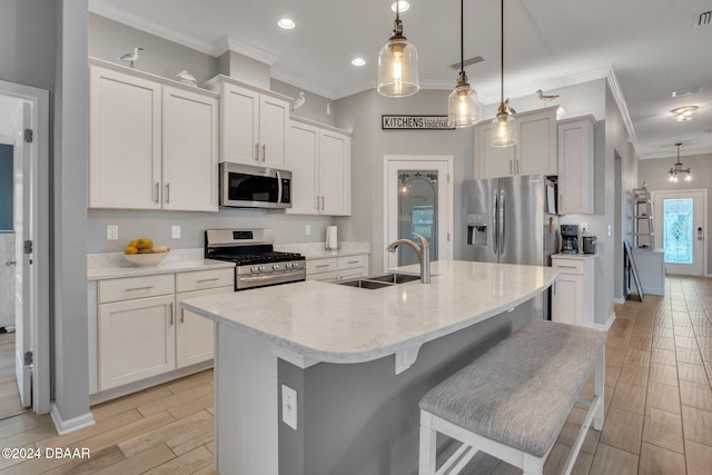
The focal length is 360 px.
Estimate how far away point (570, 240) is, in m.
4.293
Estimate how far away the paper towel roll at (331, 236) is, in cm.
462.9
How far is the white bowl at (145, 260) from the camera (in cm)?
273.8
